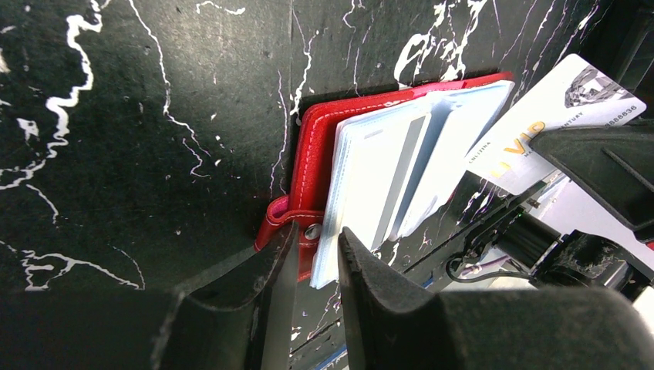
(1) What's the z-distance of the point at (197, 123) from the camera?
Solution: 3.9 inches
(2) What's the straight distance from the point at (98, 177) over to the point at (197, 123)?
Solution: 1.2 inches
(3) The point at (244, 129) vs the point at (99, 48), which is nearer the lens?
Solution: the point at (99, 48)
(4) What's the distance from my viewpoint to the point at (551, 266)?
Solution: 15.3 inches
(5) Tell which is farther away: the point at (98, 177) or the point at (510, 23).
Solution: the point at (510, 23)
(6) what depth is the point at (581, 112) at
Solution: 7.4 inches
(7) what is distance between the point at (510, 23) and the point at (551, 266)
Solution: 12.8 inches
